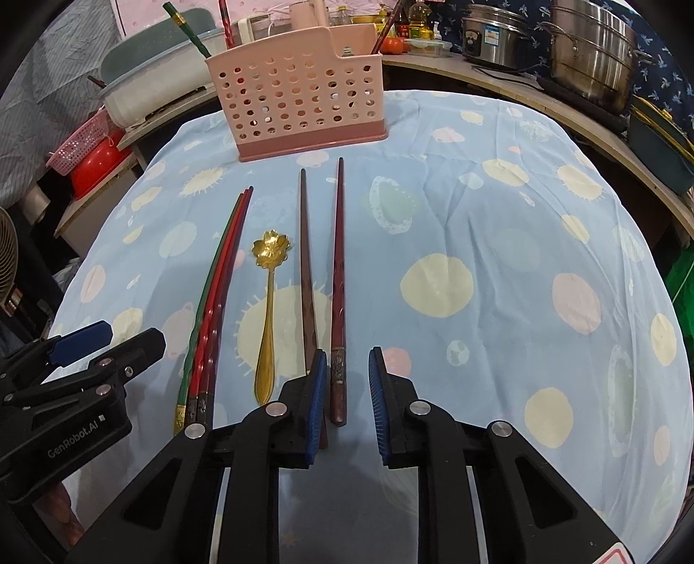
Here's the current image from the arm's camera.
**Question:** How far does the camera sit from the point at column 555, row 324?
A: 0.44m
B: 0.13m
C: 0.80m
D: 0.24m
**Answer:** B: 0.13m

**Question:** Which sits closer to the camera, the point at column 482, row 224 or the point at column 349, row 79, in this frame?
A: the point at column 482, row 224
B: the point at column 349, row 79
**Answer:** A: the point at column 482, row 224

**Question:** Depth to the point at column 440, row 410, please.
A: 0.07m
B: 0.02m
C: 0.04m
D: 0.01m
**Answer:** A: 0.07m

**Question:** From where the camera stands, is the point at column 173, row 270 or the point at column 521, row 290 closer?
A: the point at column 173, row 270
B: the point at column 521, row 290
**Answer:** B: the point at column 521, row 290

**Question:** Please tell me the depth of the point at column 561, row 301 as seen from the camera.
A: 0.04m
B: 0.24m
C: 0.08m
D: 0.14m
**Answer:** D: 0.14m

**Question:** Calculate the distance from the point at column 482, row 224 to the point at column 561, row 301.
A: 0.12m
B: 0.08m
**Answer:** B: 0.08m

